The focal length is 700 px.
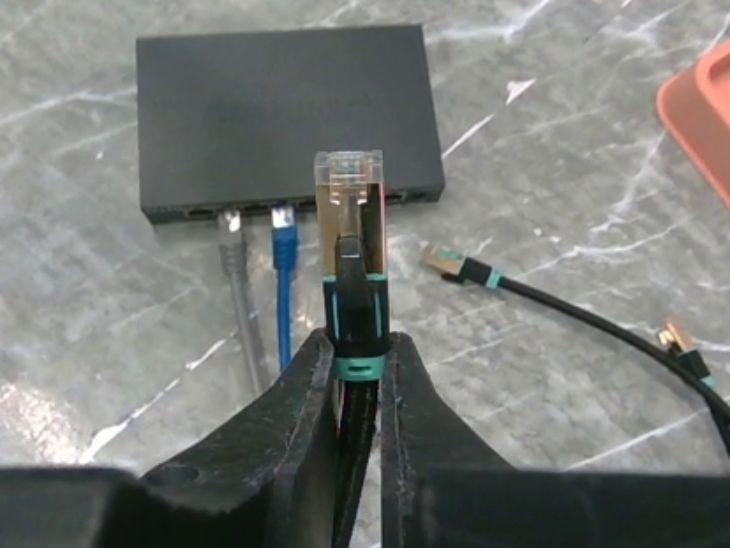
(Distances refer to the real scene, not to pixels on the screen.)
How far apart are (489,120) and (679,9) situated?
6.08 inches

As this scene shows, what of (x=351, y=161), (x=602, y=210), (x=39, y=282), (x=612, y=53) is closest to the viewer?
(x=351, y=161)

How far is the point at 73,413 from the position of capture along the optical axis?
352mm

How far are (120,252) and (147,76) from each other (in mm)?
96

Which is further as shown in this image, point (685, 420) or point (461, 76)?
point (461, 76)

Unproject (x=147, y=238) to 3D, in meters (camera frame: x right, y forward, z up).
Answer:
(-0.117, 0.376, 0.019)

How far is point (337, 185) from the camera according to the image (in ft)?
0.415

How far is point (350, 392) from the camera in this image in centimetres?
12.3

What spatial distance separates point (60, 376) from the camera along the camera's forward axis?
356 mm

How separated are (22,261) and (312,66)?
0.612 feet

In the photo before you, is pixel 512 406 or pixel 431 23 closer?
pixel 512 406

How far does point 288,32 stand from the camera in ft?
1.261

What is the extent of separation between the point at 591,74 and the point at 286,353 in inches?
9.85

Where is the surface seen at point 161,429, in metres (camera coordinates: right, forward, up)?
(-0.102, 0.353, -0.078)

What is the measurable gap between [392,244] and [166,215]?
0.397 feet

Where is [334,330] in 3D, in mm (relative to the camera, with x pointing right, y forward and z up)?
(-6, 130, -10)

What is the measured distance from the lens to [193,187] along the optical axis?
359 millimetres

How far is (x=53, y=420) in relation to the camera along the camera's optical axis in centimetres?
35.0

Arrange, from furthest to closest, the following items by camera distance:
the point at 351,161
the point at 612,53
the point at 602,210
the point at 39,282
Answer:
the point at 612,53 → the point at 602,210 → the point at 39,282 → the point at 351,161

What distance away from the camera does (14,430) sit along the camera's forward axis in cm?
34.8

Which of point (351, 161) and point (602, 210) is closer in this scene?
point (351, 161)

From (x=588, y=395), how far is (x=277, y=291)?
17.5cm

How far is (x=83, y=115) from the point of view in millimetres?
391
